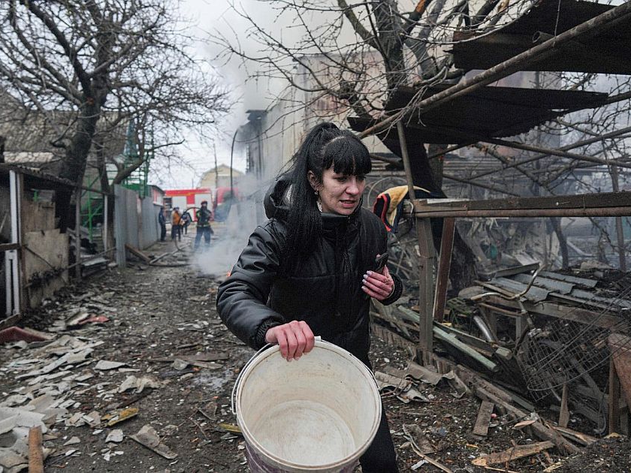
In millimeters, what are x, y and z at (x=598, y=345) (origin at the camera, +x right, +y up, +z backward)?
(2576, -996, -3661)

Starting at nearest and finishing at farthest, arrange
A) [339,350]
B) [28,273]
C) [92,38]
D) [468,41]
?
[339,350] < [468,41] < [28,273] < [92,38]

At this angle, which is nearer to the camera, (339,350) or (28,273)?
(339,350)

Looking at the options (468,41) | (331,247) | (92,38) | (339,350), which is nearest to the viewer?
(339,350)

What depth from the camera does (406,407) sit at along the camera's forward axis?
159 inches

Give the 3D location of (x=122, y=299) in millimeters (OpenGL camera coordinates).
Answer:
(-4572, -1502, -9355)

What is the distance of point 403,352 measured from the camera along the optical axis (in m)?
5.47

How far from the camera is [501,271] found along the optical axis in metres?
6.36

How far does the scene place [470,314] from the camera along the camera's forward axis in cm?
600

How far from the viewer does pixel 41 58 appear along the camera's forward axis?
9.54m

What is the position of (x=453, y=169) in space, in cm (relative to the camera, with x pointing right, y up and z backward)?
(513, 250, -1489)

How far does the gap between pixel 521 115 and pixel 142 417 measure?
220 inches

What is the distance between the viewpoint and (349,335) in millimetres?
2043

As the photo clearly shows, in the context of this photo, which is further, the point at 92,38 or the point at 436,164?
the point at 92,38

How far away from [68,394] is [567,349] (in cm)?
540

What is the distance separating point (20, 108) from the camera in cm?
1127

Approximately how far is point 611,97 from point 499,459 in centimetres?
422

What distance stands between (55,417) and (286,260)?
3584 millimetres

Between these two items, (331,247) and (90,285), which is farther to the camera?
(90,285)

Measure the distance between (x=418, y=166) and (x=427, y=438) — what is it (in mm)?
4643

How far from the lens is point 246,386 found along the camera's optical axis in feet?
4.56

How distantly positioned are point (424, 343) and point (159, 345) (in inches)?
159

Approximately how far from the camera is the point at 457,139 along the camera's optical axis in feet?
20.4
